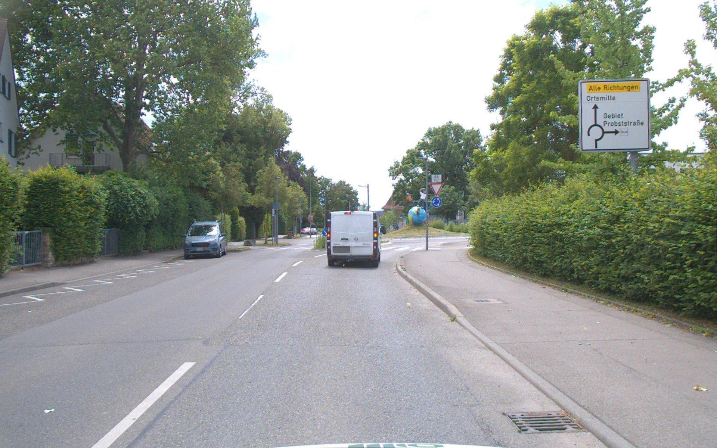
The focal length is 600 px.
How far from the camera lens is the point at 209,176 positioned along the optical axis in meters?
44.3

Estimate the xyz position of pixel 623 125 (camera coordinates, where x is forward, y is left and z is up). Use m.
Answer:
(13.13, -5.64, 1.97)

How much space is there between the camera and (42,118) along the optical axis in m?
42.2

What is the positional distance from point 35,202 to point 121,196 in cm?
669

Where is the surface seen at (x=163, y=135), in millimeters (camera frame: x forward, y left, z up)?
(40429, 13455, 5438)

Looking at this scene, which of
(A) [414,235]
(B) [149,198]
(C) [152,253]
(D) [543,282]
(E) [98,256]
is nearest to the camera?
(D) [543,282]

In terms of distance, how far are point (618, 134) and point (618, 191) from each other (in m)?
2.52

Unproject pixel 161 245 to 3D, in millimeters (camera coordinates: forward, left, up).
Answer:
(32401, 10931, -1263)

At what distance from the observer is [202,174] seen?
41.1 m

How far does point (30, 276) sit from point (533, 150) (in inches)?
678

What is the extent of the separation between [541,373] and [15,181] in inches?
643

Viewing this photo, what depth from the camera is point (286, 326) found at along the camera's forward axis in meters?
9.13

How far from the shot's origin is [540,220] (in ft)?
49.6

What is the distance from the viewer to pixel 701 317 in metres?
8.96

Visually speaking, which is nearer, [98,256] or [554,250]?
[554,250]

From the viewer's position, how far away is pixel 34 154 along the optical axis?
47270mm

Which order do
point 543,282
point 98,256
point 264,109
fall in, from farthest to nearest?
point 264,109
point 98,256
point 543,282

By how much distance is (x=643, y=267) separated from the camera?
1010cm

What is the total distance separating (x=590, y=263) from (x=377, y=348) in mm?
6590

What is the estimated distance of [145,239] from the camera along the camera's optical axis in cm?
2953

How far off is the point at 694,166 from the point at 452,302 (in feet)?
14.7

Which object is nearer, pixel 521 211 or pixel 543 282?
pixel 543 282
